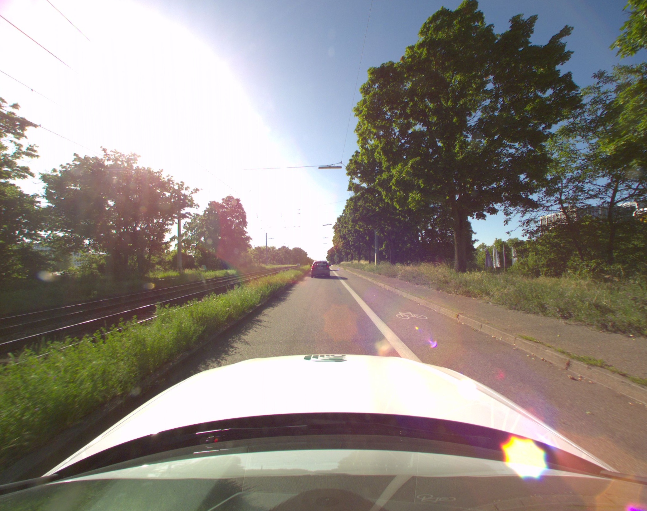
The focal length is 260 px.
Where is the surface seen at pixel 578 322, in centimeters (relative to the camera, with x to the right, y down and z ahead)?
(501, 130, 505)

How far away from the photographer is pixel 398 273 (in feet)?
57.4

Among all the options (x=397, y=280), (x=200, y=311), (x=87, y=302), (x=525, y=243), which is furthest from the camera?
(x=397, y=280)

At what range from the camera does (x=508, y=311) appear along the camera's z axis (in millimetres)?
6603

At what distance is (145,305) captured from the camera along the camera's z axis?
912cm

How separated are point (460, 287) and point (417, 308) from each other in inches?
122

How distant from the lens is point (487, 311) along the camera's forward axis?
674 centimetres

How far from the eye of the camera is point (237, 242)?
1883 inches

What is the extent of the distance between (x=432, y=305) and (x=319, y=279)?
12954 millimetres

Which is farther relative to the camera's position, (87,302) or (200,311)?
(87,302)

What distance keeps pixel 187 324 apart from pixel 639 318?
25.2 ft

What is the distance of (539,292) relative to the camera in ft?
23.4

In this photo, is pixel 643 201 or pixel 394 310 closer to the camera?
pixel 394 310

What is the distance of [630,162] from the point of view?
5797mm

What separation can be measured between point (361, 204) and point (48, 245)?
32225 mm

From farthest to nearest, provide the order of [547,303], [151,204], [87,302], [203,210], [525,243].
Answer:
1. [203,210]
2. [151,204]
3. [525,243]
4. [87,302]
5. [547,303]

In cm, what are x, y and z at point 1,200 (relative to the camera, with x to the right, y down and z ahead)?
(-1834, -309, 1440)

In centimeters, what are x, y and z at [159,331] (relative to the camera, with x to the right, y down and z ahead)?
(-221, 101, 341)

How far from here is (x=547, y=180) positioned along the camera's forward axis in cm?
1167

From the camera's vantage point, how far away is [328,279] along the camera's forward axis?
65.8ft

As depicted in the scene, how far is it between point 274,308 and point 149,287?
1047 centimetres

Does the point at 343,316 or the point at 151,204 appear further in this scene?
the point at 151,204

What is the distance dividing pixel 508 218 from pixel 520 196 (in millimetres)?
3462
